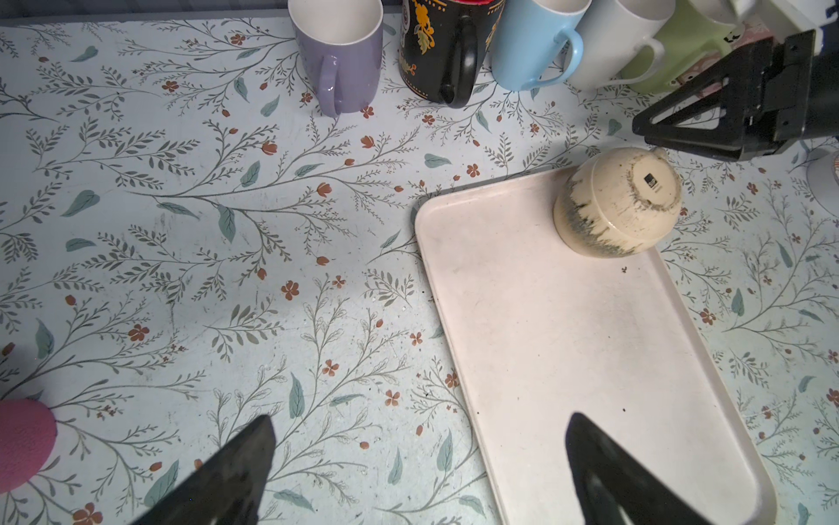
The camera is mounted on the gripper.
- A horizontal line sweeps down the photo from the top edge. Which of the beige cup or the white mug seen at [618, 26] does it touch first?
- The white mug.
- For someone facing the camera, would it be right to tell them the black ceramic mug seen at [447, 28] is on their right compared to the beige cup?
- Yes.
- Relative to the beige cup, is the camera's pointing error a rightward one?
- No.
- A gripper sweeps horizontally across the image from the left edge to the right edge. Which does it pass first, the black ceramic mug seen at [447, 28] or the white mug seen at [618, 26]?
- The black ceramic mug.
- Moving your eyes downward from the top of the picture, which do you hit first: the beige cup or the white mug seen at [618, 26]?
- The white mug.
